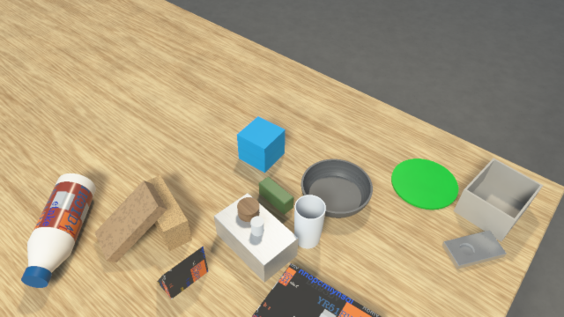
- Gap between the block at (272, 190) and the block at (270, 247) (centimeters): 3.2
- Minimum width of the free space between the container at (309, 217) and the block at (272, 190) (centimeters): 3.1
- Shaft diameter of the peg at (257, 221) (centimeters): 1.6
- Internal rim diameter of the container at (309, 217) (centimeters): 3.7
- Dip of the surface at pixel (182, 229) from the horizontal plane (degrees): 90
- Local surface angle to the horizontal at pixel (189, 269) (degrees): 90
